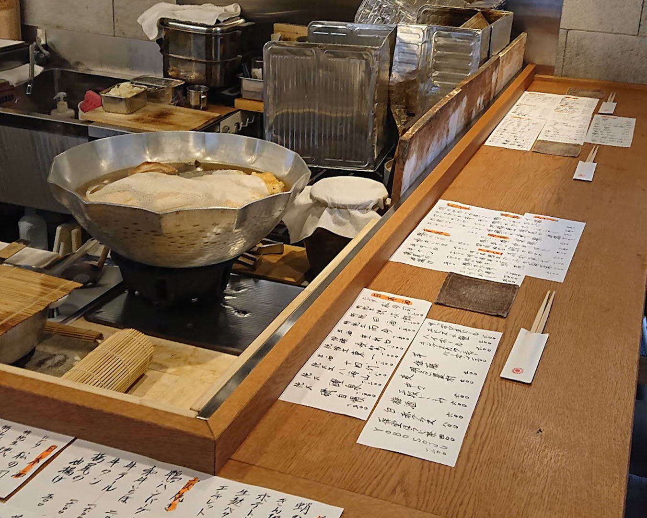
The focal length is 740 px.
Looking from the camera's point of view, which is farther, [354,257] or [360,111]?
[360,111]

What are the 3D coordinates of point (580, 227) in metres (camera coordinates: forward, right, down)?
(2.12, 0.74, -0.09)

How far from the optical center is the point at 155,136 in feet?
6.64

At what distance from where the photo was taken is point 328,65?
9.44 feet

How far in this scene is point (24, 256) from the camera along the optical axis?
1.98 metres

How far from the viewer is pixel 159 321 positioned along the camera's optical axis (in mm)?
1746

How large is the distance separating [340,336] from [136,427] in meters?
0.52

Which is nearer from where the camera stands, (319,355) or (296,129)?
(319,355)

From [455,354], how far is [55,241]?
2.88m

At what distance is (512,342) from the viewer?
150 cm

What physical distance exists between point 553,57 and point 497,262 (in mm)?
2509

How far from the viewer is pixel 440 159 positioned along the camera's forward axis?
8.02 feet

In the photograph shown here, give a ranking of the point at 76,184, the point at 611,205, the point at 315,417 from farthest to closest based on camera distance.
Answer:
1. the point at 611,205
2. the point at 76,184
3. the point at 315,417

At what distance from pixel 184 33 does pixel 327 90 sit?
1366mm

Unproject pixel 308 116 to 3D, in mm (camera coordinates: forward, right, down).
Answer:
(2926, -60, -564)

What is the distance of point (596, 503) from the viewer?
105 cm

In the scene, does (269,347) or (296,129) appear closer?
(269,347)

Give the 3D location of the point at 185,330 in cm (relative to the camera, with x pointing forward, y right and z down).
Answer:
(172, -32, 17)

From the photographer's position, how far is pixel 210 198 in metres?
1.69

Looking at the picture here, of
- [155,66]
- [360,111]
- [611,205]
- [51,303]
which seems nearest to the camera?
[51,303]

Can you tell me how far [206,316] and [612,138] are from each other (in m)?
2.03

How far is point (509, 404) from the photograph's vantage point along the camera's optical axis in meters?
1.28

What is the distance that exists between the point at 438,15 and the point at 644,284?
7.39 ft
